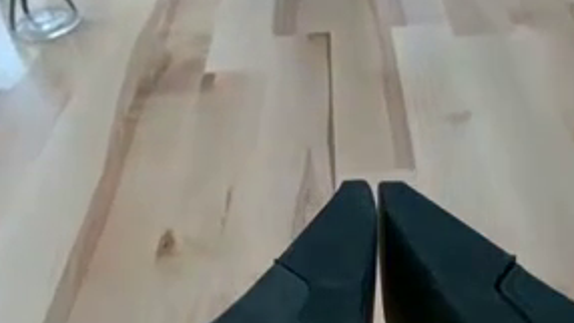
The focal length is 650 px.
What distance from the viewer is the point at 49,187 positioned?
370 mm

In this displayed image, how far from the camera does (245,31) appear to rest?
48.2cm

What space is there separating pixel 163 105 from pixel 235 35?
0.09 meters

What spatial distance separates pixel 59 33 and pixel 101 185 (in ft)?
0.65

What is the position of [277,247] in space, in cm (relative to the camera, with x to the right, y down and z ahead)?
(-0.4, 4.0, 31.6)

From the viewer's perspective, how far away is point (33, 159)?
1.284ft

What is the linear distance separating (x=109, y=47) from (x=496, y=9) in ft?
0.95

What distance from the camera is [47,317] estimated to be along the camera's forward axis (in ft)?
0.99

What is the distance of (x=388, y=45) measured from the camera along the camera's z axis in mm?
445

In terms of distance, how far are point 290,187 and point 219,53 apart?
0.509 ft

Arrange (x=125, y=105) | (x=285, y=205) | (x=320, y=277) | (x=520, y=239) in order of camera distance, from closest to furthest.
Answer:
1. (x=320, y=277)
2. (x=520, y=239)
3. (x=285, y=205)
4. (x=125, y=105)

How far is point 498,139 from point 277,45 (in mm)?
177

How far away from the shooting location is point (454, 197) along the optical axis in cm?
32.7

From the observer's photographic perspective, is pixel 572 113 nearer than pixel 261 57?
Yes

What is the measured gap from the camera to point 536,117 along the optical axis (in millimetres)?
367

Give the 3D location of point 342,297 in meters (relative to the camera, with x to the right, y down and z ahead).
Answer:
(0.006, 0.014, 0.068)

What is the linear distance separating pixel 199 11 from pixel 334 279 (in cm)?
46.9

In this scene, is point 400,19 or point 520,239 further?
point 400,19

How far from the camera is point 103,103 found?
429 mm

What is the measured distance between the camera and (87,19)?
52.4 centimetres

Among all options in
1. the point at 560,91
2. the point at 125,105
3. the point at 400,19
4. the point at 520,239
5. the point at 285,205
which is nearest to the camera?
the point at 520,239

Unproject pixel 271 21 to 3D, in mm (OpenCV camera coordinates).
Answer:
(-11, -107, 489)

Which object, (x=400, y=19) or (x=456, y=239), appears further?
(x=400, y=19)
